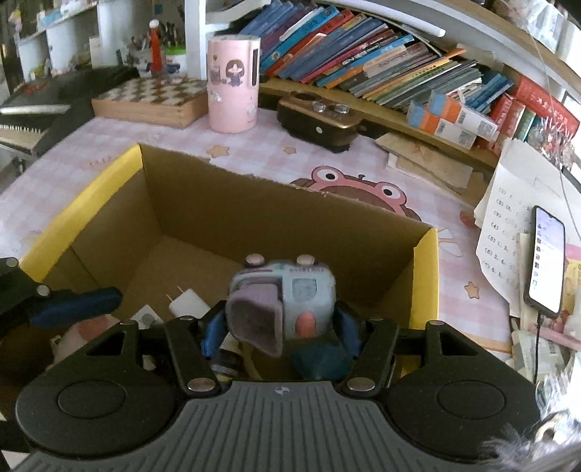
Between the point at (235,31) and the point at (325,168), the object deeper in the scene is the point at (235,31).
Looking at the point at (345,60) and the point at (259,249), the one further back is the point at (345,60).
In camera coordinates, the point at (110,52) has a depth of 57.5 cm.
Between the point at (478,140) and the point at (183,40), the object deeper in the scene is the point at (183,40).
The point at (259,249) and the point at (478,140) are 50.3 cm apart.
